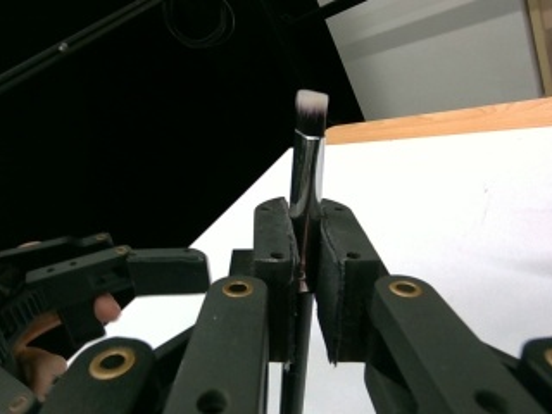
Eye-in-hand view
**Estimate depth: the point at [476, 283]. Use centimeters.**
27 centimeters

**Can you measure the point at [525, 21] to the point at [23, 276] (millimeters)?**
1505 millimeters

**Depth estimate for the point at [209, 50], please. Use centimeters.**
144 centimeters

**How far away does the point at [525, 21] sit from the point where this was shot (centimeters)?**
120 centimeters

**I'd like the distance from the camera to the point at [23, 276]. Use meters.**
0.18 meters

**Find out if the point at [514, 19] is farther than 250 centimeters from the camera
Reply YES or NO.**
NO

